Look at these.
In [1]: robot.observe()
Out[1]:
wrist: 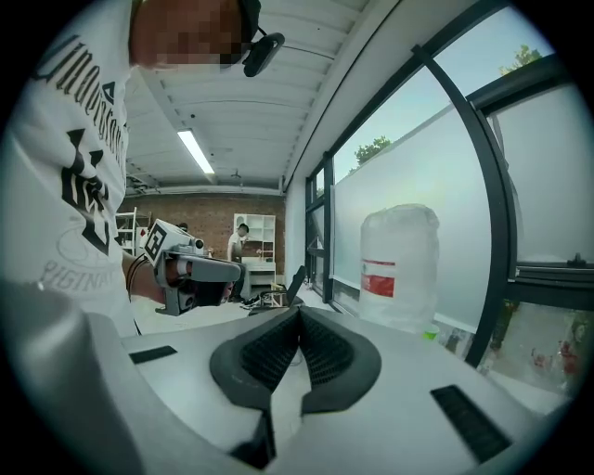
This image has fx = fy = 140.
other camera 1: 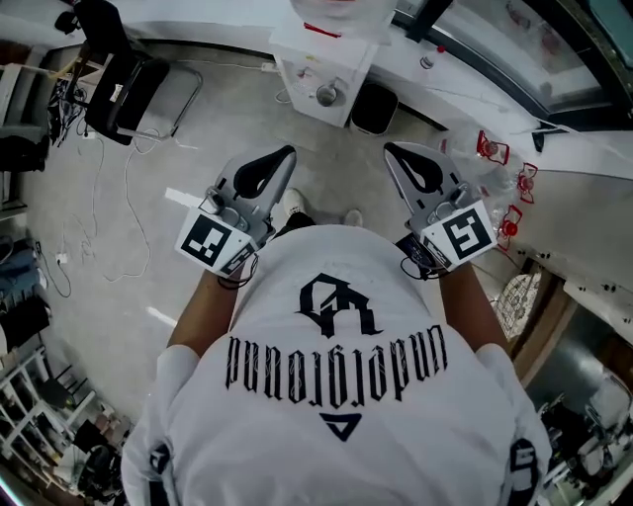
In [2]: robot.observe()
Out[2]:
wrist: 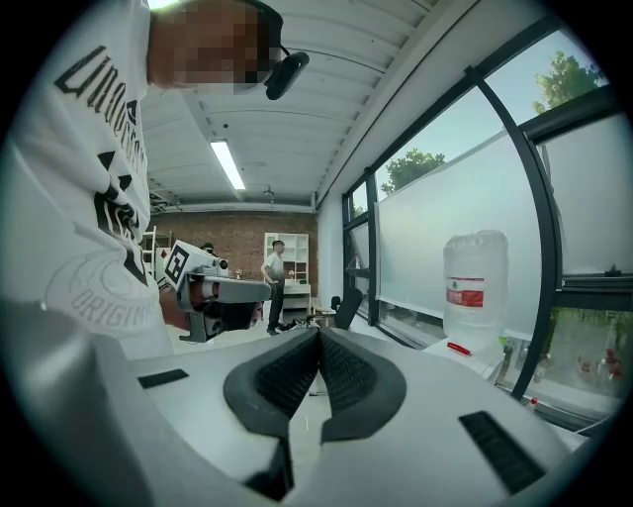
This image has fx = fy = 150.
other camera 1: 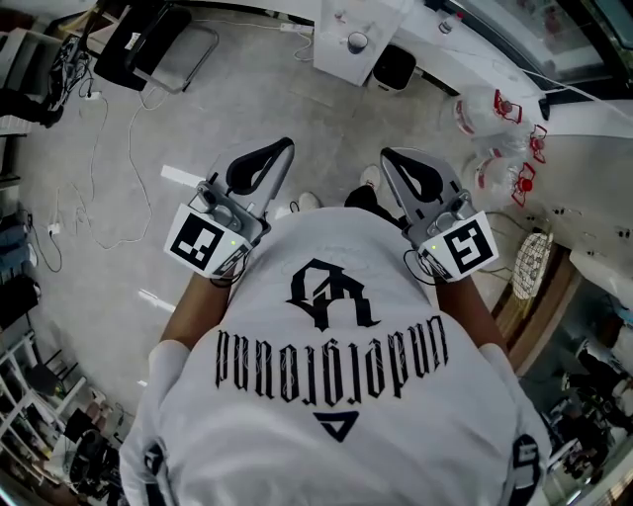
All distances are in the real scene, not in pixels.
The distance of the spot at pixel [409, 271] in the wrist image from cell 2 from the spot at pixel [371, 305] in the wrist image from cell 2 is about 733 mm.
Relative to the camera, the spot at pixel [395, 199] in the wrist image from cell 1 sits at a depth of 914 mm.
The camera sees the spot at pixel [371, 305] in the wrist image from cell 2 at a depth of 1864 mm.
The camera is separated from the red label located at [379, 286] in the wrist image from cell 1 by 360 mm.
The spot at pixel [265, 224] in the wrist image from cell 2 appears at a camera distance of 3416 mm.
